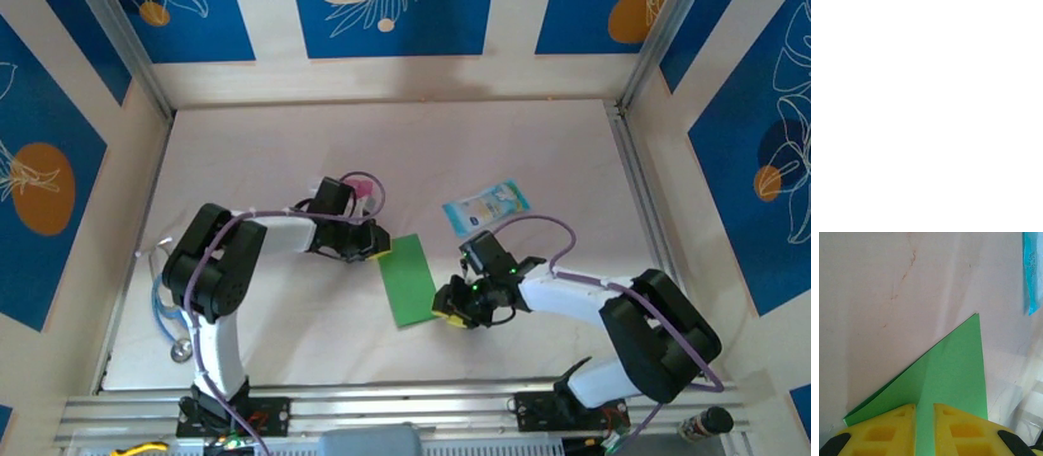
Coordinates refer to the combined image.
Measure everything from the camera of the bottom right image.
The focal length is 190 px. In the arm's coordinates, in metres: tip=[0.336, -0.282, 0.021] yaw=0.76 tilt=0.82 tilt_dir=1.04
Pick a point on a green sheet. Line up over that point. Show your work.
Green sheet: at (957, 368)
Spot straight below the gripper: (917, 409)
Gap right in the picture ~ 0.035 m
Gap up in the picture ~ 0.014 m
Picture right, in the arm's axes = (cos(yaw), sin(yaw)) = (cos(0.76), sin(0.76)) = (0.725, 0.689)
Picture up, in the arm's axes = (-sin(yaw), cos(yaw)) = (-0.689, 0.725)
Move = gap right * picture right + gap up * picture up = 0.035 * (0.725, 0.689) + 0.014 * (-0.689, 0.725) = (0.016, 0.034) m
Target = tip + move = (0.336, -0.282) + (0.016, 0.034) = (0.352, -0.248) m
Length of the move = sqrt(0.016**2 + 0.034**2) = 0.038 m
Already lined up (within 0.02 m)? 0.038 >= 0.02, so no
